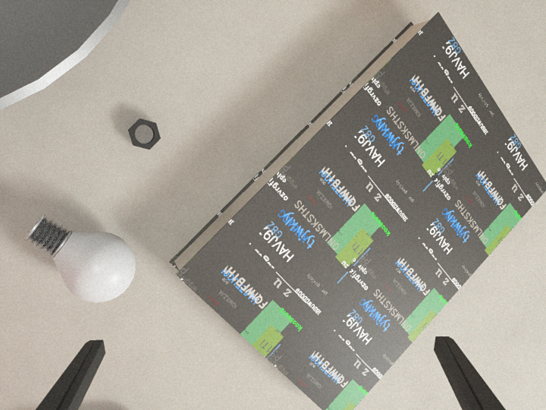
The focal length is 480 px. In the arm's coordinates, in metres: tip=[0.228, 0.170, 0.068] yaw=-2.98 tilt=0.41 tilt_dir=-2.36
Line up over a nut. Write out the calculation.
Nut: at (152, 126)
Spot straight below the gripper: (188, 241)
Error right in the image ≈ -0.016 m
Error up in the image ≈ 0.057 m
Image right, in the arm's axes = (cos(yaw), sin(yaw)) = (cos(-2.98), sin(-2.98)) = (-0.987, -0.161)
Image up, in the arm's axes = (-sin(yaw), cos(yaw)) = (0.161, -0.987)
Move = error right × image right + error up × image up = -0.016 × (-0.987, -0.161) + 0.057 × (0.161, -0.987) = (0.025, -0.054) m
Goal = tip + move = (0.228, 0.170) + (0.025, -0.054) = (0.253, 0.116) m
Length of the move = √(0.025² + (-0.054)²) = 0.060 m
Lined up to begin with (within 0.02 m)? 0.060 ≥ 0.02, so no
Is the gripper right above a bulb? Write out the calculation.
Bulb: at (87, 260)
Spot straight below the gripper: (188, 241)
Error right in the image ≈ -0.047 m
Error up in the image ≈ 0.003 m
Image right, in the arm's axes = (cos(yaw), sin(yaw)) = (cos(-2.98), sin(-2.98)) = (-0.987, -0.161)
Image up, in the arm's axes = (-sin(yaw), cos(yaw)) = (0.161, -0.987)
Move = error right × image right + error up × image up = -0.047 × (-0.987, -0.161) + 0.003 × (0.161, -0.987) = (0.047, 0.005) m
Goal = tip + move = (0.228, 0.170) + (0.047, 0.005) = (0.275, 0.175) m
Length of the move = √(0.047² + 0.005²) = 0.047 m
Lined up (within 0.02 m)? 0.047 ≥ 0.02, so no
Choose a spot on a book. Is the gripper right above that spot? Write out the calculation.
Book: at (367, 219)
Spot straight below the gripper: (188, 241)
Error right in the image ≈ 0.088 m
Error up in the image ≈ 0.009 m
Image right, in the arm's axes = (cos(yaw), sin(yaw)) = (cos(-2.98), sin(-2.98)) = (-0.987, -0.161)
Image up, in the arm's axes = (-sin(yaw), cos(yaw)) = (0.161, -0.987)
Move = error right × image right + error up × image up = 0.088 × (-0.987, -0.161) + 0.009 × (0.161, -0.987) = (-0.085, -0.023) m
Goal = tip + move = (0.228, 0.170) + (-0.085, -0.023) = (0.143, 0.147) m
Length of the move = √((-0.085)² + (-0.023)²) = 0.088 m
Lined up (within 0.02 m)? 0.088 ≥ 0.02, so no
